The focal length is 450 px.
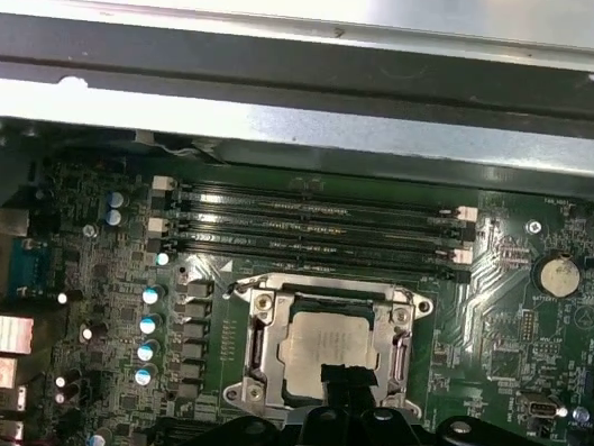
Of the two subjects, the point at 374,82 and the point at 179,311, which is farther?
the point at 179,311

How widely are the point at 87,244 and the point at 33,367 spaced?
6.5 cm

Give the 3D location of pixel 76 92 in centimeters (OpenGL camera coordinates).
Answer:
(-4.1, 2.4, -8.4)

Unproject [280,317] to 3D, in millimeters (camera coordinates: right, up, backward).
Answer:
(-8, -48, -228)

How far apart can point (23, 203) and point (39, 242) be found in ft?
0.09

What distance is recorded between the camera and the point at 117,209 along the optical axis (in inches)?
9.40

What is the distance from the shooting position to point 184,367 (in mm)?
232

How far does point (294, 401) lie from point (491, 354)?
106mm

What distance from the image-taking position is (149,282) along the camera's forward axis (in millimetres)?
240

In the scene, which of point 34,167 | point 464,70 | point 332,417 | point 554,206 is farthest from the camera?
point 554,206

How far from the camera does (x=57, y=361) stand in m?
0.24

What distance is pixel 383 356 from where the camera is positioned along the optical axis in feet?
0.74

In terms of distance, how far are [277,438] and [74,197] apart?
0.612 feet

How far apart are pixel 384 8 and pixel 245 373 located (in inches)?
8.58

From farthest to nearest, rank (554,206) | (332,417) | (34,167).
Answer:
(554,206)
(34,167)
(332,417)

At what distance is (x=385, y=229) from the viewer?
22.9cm

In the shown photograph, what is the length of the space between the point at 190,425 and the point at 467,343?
0.15 metres

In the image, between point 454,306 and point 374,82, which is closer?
point 374,82

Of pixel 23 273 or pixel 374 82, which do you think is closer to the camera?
pixel 374 82

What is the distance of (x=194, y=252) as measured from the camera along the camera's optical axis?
9.30 inches

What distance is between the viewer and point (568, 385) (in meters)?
0.23

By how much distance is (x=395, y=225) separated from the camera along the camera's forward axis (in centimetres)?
22.8

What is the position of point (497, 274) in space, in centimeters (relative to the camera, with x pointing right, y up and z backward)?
(10.6, -2.7, -22.8)
